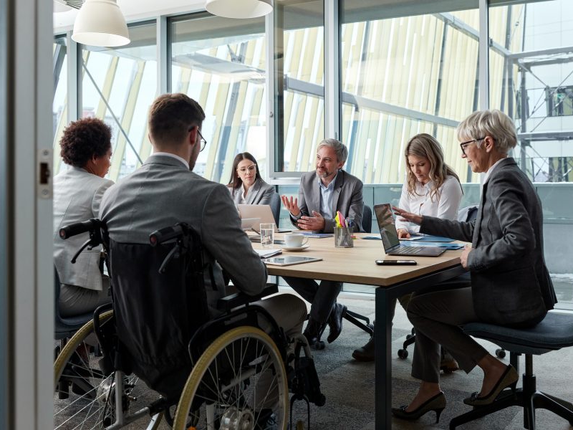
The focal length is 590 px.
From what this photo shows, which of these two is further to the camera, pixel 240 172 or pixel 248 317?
pixel 240 172

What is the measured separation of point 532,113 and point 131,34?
15.2 feet

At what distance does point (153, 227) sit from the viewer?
170 centimetres

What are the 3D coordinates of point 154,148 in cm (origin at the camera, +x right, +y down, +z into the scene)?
(-43, -22, 193)

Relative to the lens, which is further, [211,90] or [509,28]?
[211,90]

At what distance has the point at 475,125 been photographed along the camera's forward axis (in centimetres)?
254

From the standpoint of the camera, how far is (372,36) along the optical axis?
5.66m

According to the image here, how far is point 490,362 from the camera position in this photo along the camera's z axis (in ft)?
8.02

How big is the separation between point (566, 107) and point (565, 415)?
3128 millimetres

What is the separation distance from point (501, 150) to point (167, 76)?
16.5 feet

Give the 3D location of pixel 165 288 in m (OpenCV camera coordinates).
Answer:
(-0.34, 0.20, 1.63)

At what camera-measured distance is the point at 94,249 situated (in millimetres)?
2629

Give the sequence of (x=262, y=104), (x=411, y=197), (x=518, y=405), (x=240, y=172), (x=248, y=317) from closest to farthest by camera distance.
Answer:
(x=248, y=317) < (x=518, y=405) < (x=411, y=197) < (x=240, y=172) < (x=262, y=104)

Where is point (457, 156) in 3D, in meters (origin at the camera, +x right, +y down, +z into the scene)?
(1.56, -0.53, 5.38)

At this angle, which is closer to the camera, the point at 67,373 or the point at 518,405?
the point at 67,373

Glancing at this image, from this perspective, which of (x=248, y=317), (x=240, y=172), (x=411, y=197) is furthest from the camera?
(x=240, y=172)

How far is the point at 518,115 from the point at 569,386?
2.63 metres

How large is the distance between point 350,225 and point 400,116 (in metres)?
2.13

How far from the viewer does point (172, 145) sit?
1.91 meters

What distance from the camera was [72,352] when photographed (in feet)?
6.37

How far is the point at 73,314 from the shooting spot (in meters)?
2.50

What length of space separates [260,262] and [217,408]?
1.53ft

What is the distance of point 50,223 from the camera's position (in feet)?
3.33
